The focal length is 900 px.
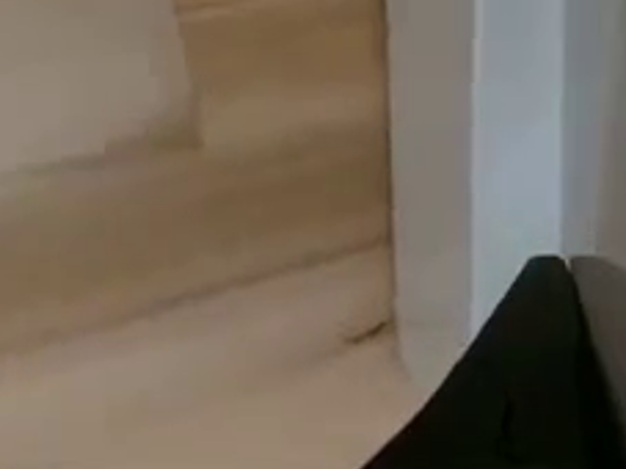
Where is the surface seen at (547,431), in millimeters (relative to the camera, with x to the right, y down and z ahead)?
(18, 15, 66)

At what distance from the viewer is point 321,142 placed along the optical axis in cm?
20.5

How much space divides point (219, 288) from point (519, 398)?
0.149 meters

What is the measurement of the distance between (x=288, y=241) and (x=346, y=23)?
0.174 ft

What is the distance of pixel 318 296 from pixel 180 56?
6.9 cm

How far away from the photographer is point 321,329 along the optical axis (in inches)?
8.93

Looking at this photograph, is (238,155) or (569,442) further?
(238,155)

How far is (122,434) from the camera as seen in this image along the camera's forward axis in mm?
223

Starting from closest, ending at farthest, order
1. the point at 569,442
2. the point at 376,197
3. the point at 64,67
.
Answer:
1. the point at 569,442
2. the point at 64,67
3. the point at 376,197

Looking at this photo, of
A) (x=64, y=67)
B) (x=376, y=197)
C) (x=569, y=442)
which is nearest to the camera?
(x=569, y=442)

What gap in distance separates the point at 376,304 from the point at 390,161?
0.039 metres

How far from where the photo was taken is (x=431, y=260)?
0.206 m

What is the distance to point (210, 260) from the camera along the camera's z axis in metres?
0.210

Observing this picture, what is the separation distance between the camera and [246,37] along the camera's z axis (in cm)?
19.0

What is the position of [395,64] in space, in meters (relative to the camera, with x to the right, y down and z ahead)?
(0.019, -0.038, 0.198)

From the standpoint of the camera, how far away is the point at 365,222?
0.713 feet

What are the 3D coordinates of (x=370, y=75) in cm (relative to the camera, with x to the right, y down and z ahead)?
(1.4, -3.6, 20.2)

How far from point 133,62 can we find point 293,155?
0.041 metres

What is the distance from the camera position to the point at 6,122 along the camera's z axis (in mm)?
184

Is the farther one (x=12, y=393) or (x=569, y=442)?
(x=12, y=393)

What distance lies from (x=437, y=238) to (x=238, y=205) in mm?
45

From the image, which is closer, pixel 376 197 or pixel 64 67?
pixel 64 67

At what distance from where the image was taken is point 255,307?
21.9 centimetres
